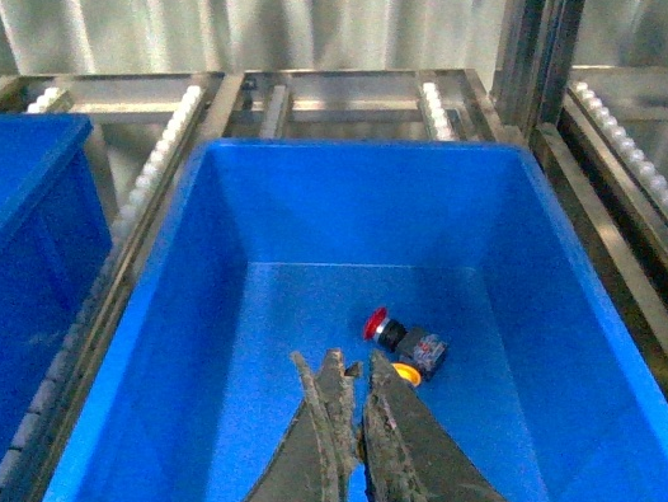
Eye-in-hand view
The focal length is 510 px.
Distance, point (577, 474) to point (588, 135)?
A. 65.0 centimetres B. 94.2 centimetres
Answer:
A. 65.0 centimetres
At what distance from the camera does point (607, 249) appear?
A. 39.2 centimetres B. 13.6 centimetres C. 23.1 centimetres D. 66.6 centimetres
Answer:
D. 66.6 centimetres
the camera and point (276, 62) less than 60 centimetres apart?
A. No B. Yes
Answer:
A. No
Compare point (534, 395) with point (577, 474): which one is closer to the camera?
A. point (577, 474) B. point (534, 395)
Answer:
A. point (577, 474)
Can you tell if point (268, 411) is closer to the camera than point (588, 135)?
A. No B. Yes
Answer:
B. Yes
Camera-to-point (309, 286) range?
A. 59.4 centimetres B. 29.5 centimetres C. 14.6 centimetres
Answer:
A. 59.4 centimetres
